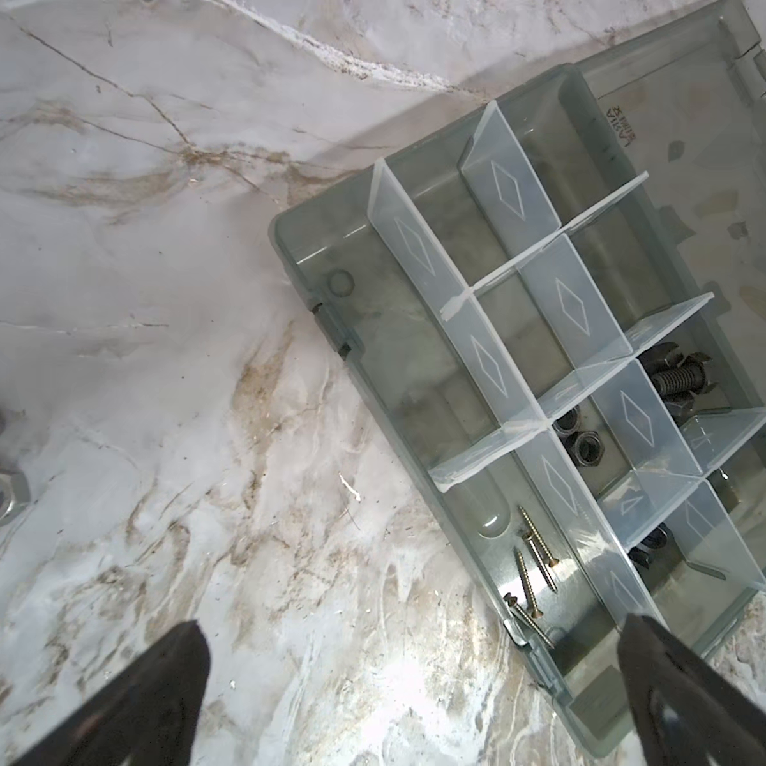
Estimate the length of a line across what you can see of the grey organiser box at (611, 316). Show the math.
Physical size ≈ 28.6 cm
Edges: (494, 101), (761, 590)
Apparent size = √((761 - 494)² + (590 - 101)²) = 557 px
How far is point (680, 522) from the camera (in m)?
0.271
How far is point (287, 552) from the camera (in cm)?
23.6
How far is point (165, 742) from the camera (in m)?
0.080
